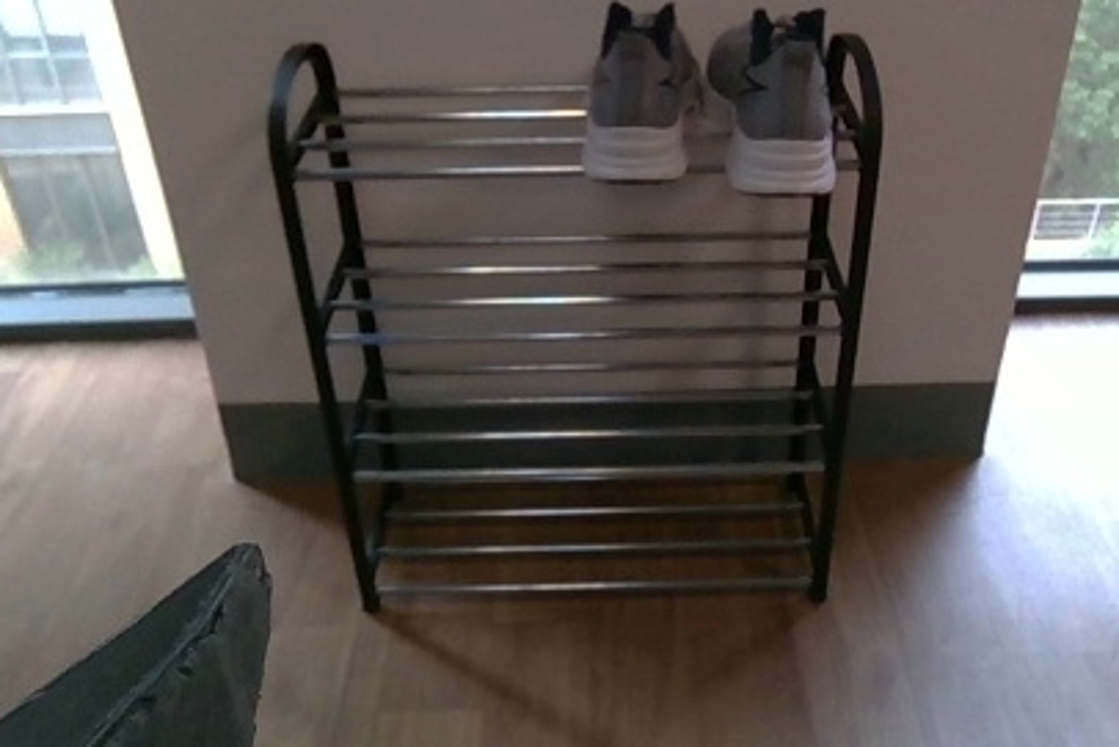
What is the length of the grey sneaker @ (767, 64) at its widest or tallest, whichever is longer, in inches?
5.6 in
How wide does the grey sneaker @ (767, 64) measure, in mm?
75 mm
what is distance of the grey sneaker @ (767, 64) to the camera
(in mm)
839 mm
